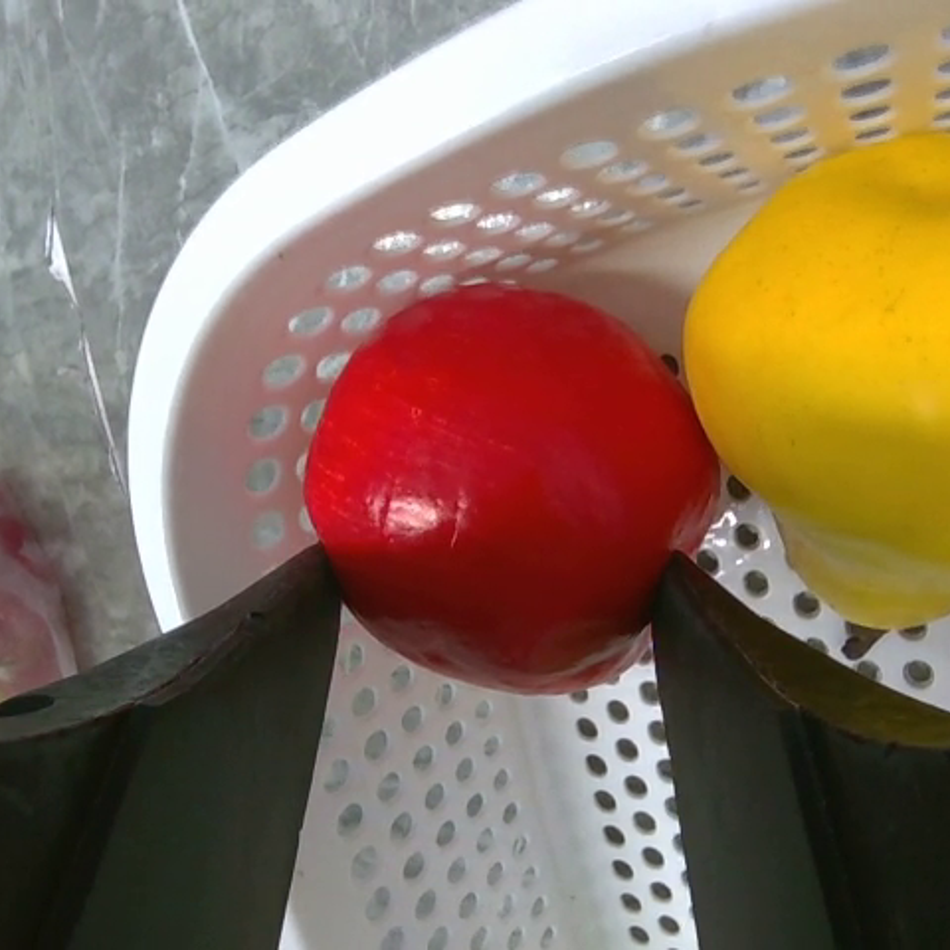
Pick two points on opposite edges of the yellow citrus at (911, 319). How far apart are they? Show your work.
Physical size ≈ 8.4 cm
Edge pixels: (911, 135), (911, 626)
Size in pixels = 626 − 135 = 491 px
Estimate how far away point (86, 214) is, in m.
0.246
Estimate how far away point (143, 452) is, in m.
0.138
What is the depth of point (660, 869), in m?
0.221
